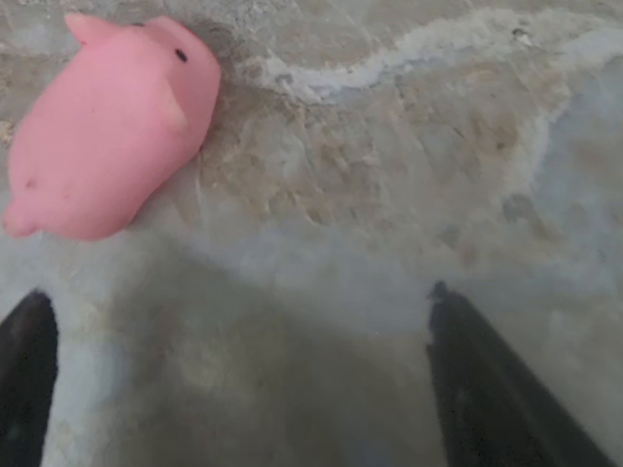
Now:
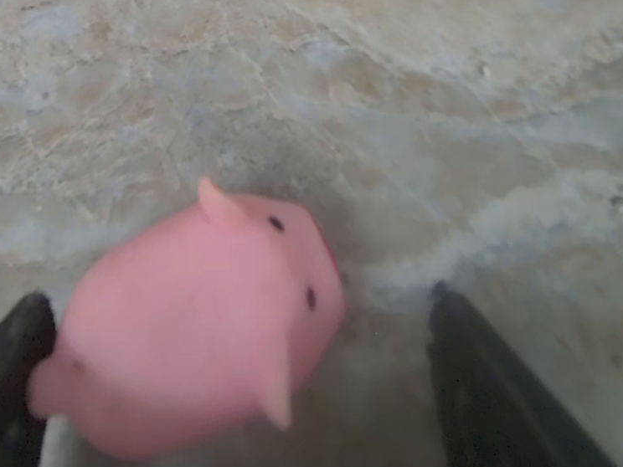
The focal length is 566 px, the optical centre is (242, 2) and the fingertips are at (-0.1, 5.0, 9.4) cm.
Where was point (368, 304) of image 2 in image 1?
[306, 97]
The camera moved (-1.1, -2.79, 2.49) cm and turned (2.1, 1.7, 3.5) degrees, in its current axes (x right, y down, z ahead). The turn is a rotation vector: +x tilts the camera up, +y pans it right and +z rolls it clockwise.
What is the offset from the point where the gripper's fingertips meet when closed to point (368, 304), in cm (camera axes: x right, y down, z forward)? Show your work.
In image 1: (306, 97)
Lens distortion: small
Without the rotation = (306, 97) rotated by (-2.1, -1.7, -3.5) degrees = (296, 115)
Disparity in y = 115 − 304 = -189 px
Pixels from centre = 115 − 2 = 113 px
Depth = (focal length × move down − pixels from centre × move ahead) ÷ disparity = (566 × (-2.79) − 113 × 2.49) ÷ (-189) = (-1579.14 − 281.37) ÷ (-189) = -1860.51 ÷ (-189) = 9.8 cm
Right of the camera ≈ 2.2 cm
Down from the camera ≈ 4.9 cm
From the fingertips = (right, down, depth) − fingertips = (2.2, 4.9, 9.8) − (-0.1, 5.0, 9.4) = (2.3, -0.1, 0.4) cm
Between the fingers? maybe
